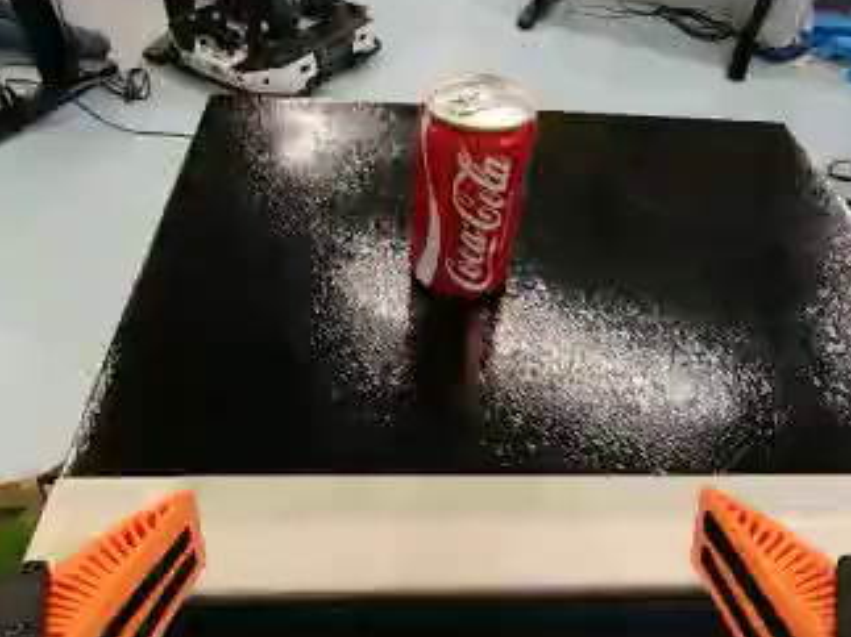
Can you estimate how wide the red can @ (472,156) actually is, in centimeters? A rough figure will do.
About 6 centimeters.
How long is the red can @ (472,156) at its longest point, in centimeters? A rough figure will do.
I'd guess 11 centimeters.
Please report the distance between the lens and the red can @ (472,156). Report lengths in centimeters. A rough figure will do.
Looks like 29 centimeters.
